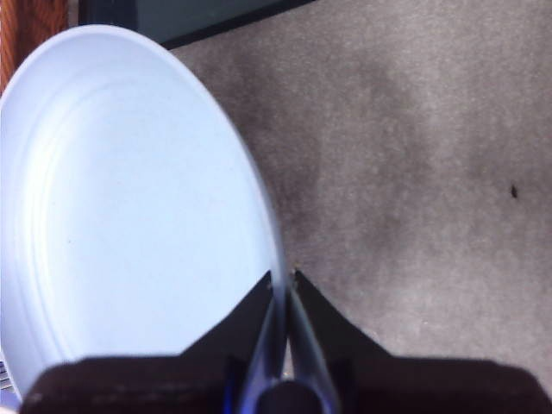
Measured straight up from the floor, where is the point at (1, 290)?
8.2 cm.

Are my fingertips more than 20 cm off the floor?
Nope.

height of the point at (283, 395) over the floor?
13.8 cm.

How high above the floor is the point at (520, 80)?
0.0 cm.

